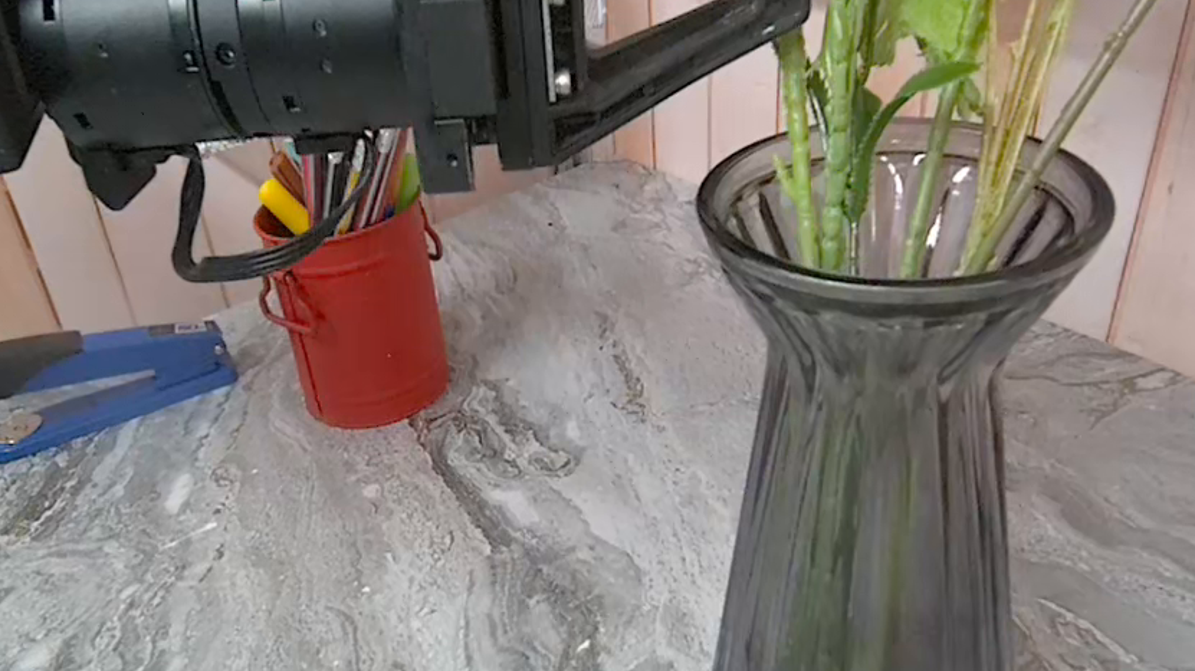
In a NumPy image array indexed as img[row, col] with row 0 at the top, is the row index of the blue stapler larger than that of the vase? no
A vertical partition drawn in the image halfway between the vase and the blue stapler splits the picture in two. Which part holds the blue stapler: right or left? left
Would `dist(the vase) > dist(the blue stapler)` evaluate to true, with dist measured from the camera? no
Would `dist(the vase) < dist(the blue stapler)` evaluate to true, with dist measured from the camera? yes
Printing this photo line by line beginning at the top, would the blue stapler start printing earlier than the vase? yes
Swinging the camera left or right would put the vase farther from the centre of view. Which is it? left
